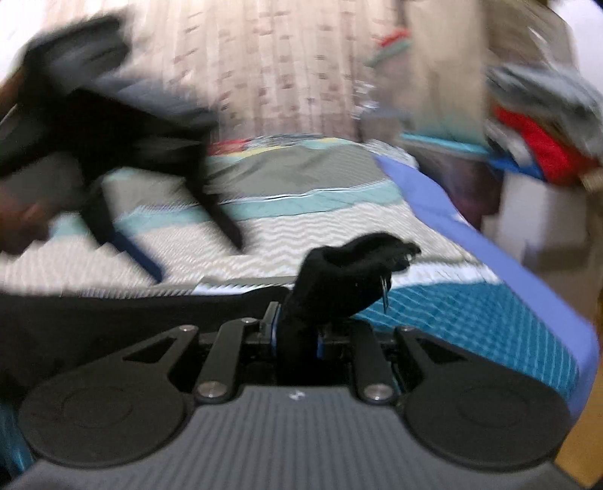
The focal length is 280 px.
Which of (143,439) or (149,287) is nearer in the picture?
(143,439)

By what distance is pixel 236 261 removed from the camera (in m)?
0.39

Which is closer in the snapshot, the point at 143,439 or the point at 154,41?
the point at 143,439

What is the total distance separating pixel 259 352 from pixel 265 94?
1.44m

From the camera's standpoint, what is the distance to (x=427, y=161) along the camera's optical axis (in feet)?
2.14

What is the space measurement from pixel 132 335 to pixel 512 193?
1.938 ft

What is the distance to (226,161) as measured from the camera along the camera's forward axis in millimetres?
794

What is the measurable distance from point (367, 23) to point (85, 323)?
66.75 inches

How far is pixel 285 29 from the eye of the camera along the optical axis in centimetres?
112.7

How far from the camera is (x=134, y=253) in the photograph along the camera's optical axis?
0.568ft

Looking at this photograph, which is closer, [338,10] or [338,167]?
[338,167]

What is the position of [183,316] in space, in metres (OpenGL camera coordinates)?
(-0.104, -0.064, -0.238)

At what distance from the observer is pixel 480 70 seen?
0.40m

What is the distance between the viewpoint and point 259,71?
1.22 meters

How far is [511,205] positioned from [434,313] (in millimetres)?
326

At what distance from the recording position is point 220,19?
105.8 cm

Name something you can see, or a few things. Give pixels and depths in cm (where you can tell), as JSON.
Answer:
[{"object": "black pants", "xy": [339, 271]}, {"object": "curtain", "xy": [283, 63], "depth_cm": 121.0}]

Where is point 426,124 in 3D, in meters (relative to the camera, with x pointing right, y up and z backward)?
(0.346, 0.329, -0.650)
